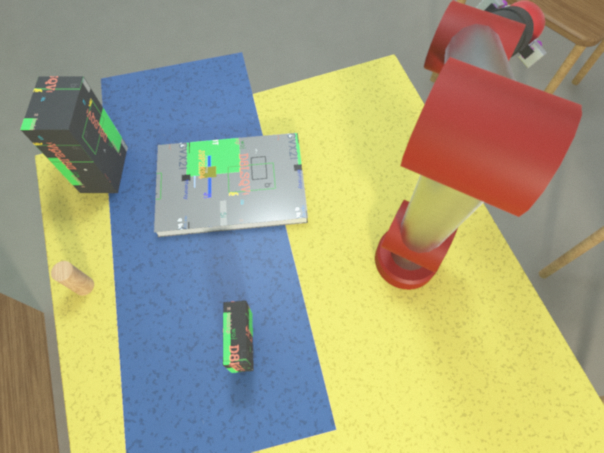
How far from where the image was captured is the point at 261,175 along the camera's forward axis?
73.2cm

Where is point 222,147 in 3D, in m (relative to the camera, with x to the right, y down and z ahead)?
(-0.134, -0.133, 0.756)

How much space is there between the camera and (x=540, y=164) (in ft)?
0.778

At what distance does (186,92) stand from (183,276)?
1.182 feet

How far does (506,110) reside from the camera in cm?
24.1

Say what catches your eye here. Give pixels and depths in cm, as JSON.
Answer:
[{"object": "cylinder", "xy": [72, 278], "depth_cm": 61.9}, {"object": "box", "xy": [238, 337], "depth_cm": 56.9}, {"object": "book", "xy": [229, 185], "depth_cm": 72.5}]

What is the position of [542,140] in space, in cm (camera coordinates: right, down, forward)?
(12.7, -4.5, 23.6)

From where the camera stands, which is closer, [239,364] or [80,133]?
[239,364]

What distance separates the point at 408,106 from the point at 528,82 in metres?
1.174

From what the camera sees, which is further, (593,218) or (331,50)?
(331,50)

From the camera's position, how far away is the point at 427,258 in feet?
1.868

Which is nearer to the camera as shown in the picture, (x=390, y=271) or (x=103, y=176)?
(x=390, y=271)

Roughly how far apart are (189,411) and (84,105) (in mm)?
446

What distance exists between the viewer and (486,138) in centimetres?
24.2

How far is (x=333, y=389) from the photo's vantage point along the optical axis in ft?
2.004

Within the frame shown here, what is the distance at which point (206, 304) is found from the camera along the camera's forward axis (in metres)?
0.662

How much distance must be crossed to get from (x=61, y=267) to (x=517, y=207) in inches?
22.93

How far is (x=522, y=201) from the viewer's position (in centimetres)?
25.2
